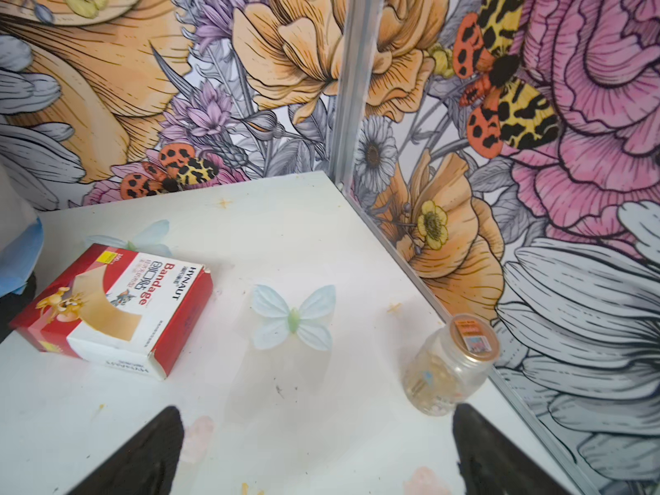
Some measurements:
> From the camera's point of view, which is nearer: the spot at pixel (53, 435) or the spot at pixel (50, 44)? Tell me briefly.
That's the spot at pixel (53, 435).
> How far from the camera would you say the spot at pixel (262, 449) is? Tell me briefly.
The camera is 224 millimetres from the spot at pixel (262, 449).
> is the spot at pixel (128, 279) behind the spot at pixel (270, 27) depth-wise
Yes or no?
no
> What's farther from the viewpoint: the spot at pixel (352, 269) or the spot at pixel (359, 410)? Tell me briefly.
The spot at pixel (352, 269) is further away.
